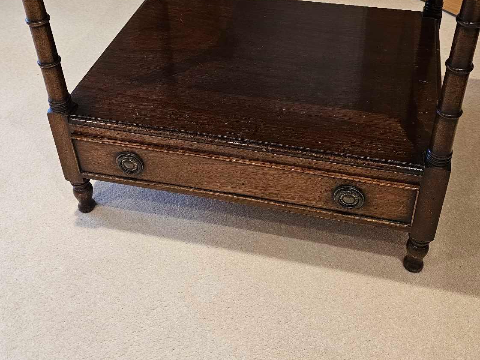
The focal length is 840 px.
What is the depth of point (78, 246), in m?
1.152
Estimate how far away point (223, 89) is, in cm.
113.1
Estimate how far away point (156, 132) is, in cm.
107.0
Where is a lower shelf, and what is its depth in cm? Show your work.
Pixel: (265, 103)
Edges: (72, 92), (432, 110)
Size in pixels = sqrt((432 - 72)^2 + (110 - 92)^2) = 360 px
True size ≈ 47.5 cm
Depth = focal length * true size / size in pixels = 840 * 47.5 / 360 = 110.8 cm
